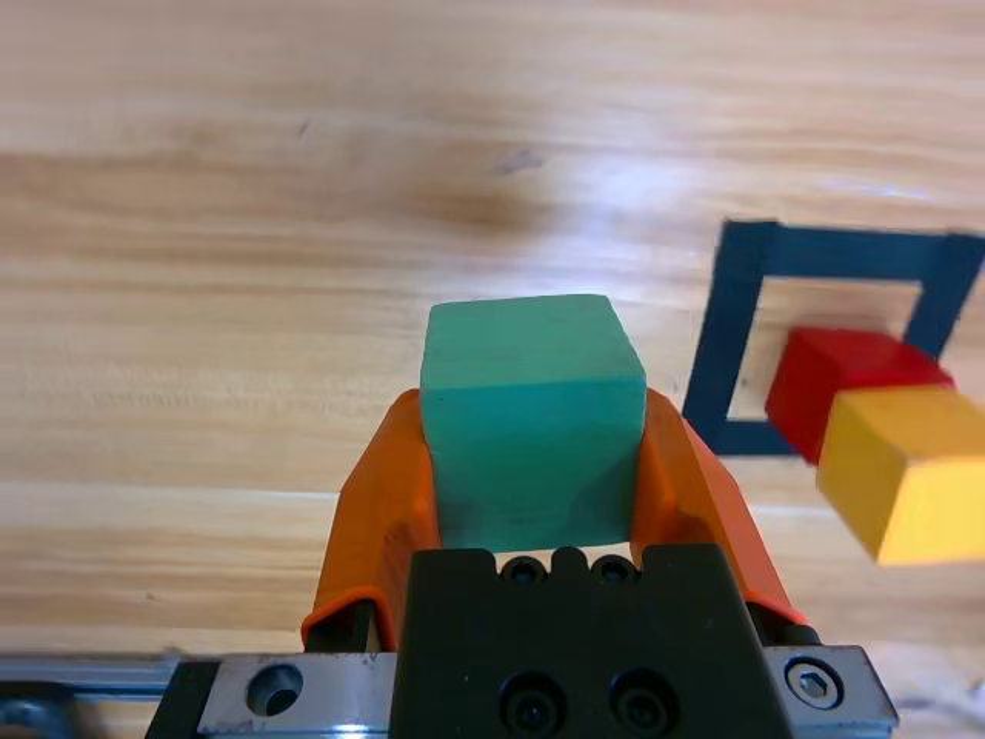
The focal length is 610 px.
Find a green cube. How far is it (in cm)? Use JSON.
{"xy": [531, 381], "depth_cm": 10.8}
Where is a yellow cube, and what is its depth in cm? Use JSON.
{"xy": [901, 470], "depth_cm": 17.3}
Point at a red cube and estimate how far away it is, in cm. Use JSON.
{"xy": [825, 362], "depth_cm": 21.4}
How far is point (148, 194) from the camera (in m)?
0.208
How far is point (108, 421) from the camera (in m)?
0.250
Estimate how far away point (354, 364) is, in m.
0.240
